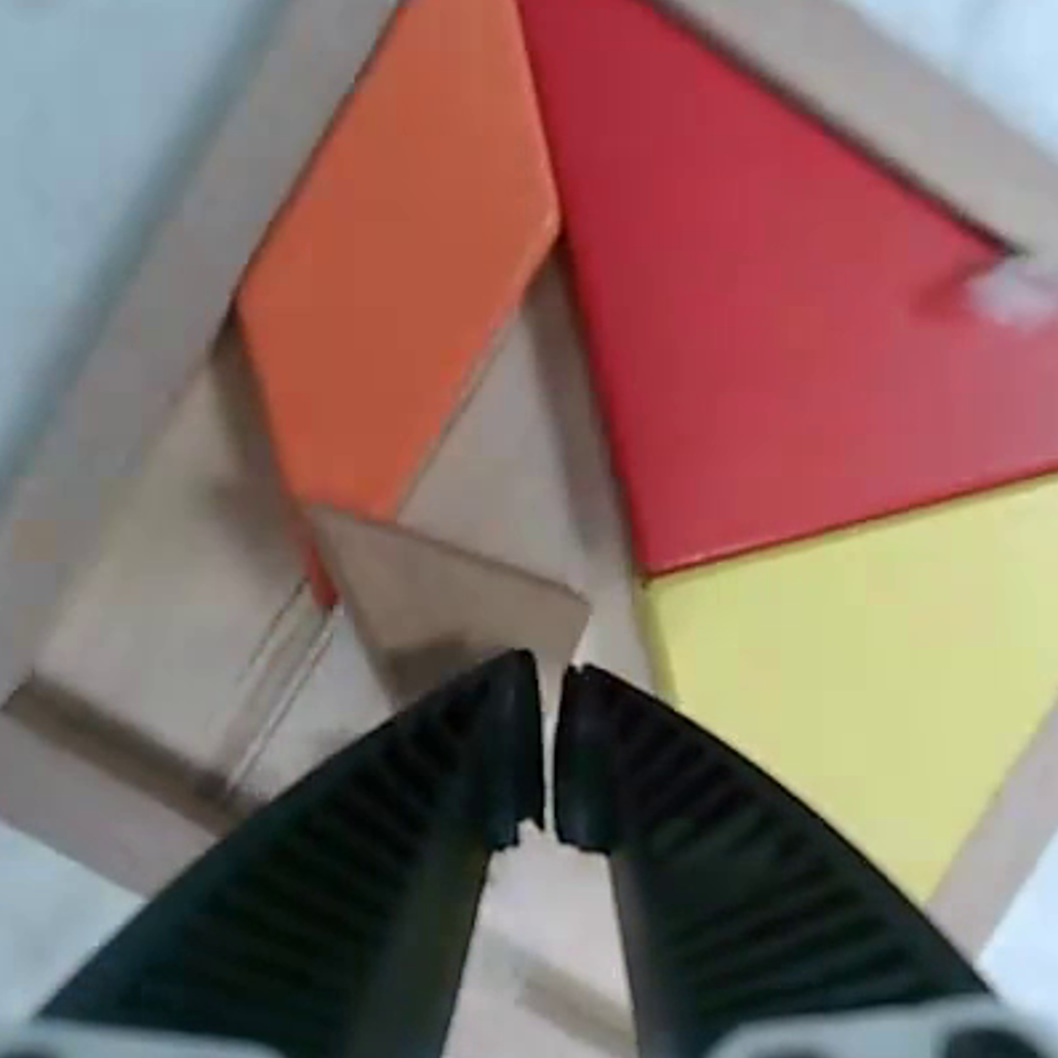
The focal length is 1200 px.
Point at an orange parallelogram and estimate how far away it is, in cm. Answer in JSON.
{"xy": [406, 225], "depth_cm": 12.0}
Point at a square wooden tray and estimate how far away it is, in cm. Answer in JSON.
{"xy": [118, 411], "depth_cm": 12.2}
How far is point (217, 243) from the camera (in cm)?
11.9
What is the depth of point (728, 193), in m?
0.12
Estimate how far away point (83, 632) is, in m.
0.13
